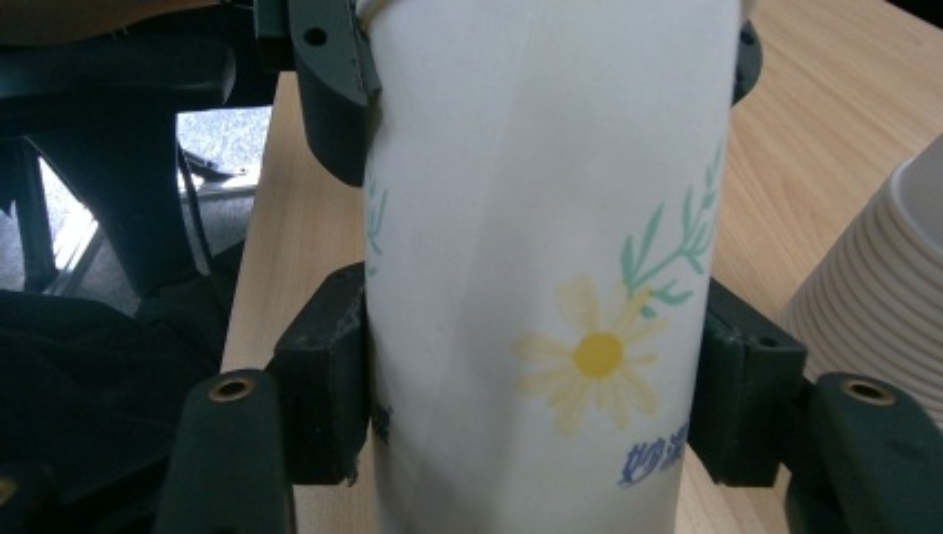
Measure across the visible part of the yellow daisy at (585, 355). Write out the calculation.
Real size ≈ 1.9 cm
Endpoints: (514, 349), (651, 361)
Size in pixels = √((651 - 514)² + (361 - 349)²) = 138 px
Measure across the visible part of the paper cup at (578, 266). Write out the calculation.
Real size ≈ 5.0 cm
Endpoints: (368, 266), (708, 266)
Size in pixels = 708 - 368 = 340 px
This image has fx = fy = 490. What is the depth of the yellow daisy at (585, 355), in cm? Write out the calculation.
Depth = focal length · real size / size in pixels = 490 · 1.9 / 138 = 6.7 cm
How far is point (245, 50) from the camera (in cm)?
112.4
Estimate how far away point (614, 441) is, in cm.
6.7
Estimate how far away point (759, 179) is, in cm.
30.6
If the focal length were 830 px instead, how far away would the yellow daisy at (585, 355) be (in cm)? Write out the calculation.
Depth = focal length · real size / size in pixels = 830 · 1.9 / 138 = 11.4 cm
